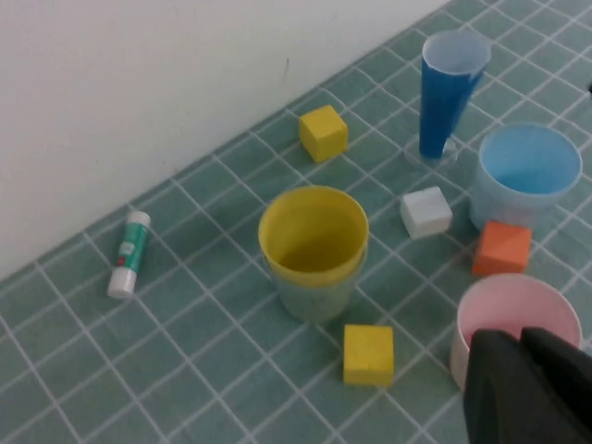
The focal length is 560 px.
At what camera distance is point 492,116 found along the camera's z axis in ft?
1.97

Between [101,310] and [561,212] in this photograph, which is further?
[561,212]

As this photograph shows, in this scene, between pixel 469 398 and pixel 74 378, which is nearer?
pixel 469 398

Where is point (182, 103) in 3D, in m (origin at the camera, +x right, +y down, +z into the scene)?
(-0.107, -0.116, 0.524)

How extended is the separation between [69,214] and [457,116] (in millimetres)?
362

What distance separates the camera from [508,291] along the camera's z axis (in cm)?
39.8

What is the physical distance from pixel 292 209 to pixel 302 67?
24.8 cm

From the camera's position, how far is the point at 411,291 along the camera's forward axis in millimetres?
481

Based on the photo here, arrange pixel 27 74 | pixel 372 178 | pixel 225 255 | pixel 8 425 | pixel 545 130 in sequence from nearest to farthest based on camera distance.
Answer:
pixel 27 74 → pixel 8 425 → pixel 545 130 → pixel 225 255 → pixel 372 178

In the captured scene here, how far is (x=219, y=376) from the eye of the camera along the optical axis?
0.45 meters

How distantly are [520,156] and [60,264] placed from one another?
422 mm

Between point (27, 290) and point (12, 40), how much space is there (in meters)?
0.23

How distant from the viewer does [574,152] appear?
1.463 ft

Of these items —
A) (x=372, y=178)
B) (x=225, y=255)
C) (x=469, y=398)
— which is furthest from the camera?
(x=372, y=178)

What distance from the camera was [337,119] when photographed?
21.77 inches

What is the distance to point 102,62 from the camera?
439 millimetres

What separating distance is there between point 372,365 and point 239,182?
24.4 cm

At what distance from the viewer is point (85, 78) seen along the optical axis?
17.25 inches

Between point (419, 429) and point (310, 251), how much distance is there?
157 mm

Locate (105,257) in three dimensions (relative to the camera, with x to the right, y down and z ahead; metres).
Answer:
(-0.177, 0.028, 0.522)

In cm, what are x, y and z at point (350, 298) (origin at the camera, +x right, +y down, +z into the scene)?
(4.3, 5.8, 46.1)

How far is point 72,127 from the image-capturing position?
1.505 feet
